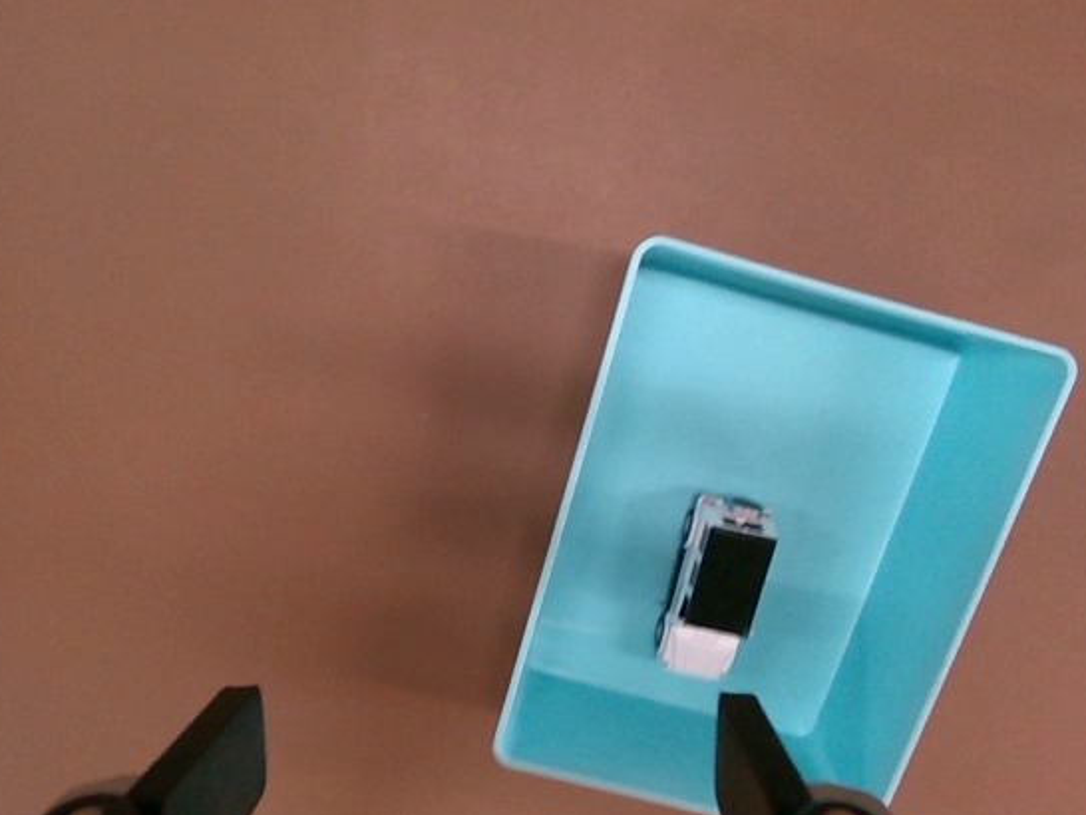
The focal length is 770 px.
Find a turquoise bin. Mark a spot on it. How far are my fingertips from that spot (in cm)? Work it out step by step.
Where the fingertips would meet: at (497, 712), depth: about 16.4 cm
Turquoise bin: at (890, 424), depth: about 50.4 cm
Ahead = object depth - fingertip depth = 50.4 - 16.4 = 34.0 cm
Right of the fingertips: about 23.6 cm
Down from the fingertips: about -6.5 cm
Total distance = sqrt(ahead^2 + right^2 + down^2) = sqrt(34.0^2 + 23.6^2 + (-6.5)^2) = 41.9 cm
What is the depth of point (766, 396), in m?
0.503
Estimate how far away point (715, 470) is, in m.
0.516
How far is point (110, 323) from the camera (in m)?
0.508
